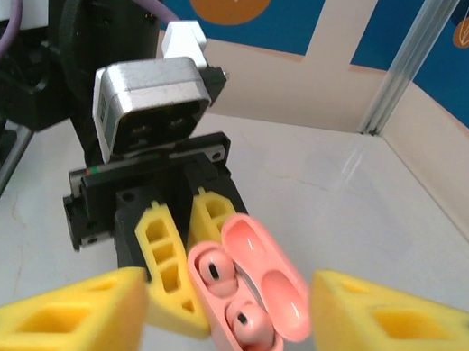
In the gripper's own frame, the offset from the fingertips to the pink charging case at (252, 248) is 1.1 cm right, 3.6 cm down and 5.6 cm forward.
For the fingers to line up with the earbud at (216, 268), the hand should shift 0.5 cm left.
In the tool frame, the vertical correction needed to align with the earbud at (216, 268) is 3.9 cm down.
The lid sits 6.0 cm from the gripper's fingertips.
